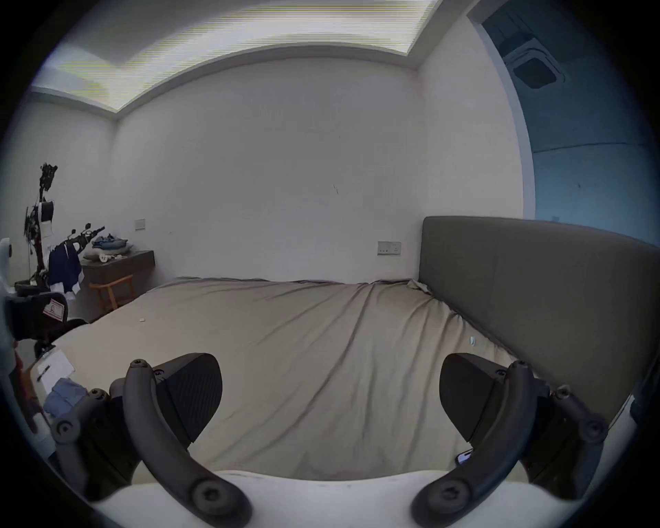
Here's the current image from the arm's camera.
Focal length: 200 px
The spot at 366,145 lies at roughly 4 ft from the camera.
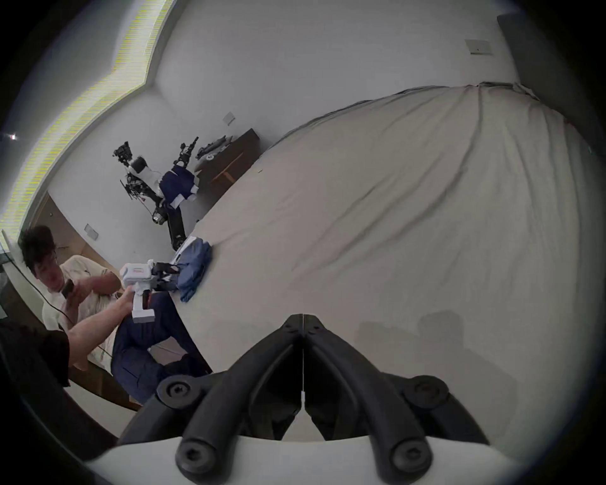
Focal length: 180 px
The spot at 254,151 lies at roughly 5 ft from the camera.
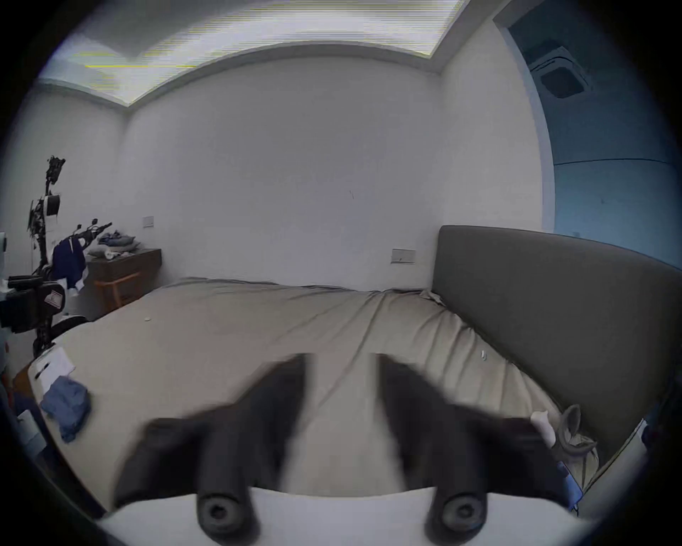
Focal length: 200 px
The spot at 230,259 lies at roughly 4 ft from the camera.
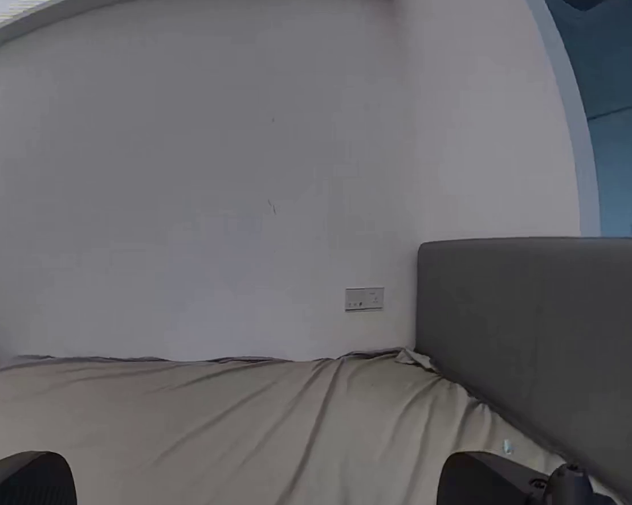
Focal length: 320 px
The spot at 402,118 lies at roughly 5 ft from the camera.
